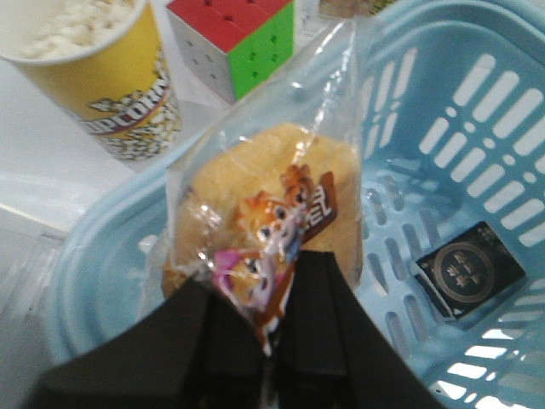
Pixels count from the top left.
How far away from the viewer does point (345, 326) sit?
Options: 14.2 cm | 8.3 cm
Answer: 8.3 cm
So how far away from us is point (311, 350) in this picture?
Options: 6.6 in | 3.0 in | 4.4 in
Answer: 3.0 in
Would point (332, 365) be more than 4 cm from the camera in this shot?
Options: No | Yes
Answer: Yes
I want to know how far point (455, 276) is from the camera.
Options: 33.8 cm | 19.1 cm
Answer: 33.8 cm
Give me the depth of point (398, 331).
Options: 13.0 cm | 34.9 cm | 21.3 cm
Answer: 34.9 cm
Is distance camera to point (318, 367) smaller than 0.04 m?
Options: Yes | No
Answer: No
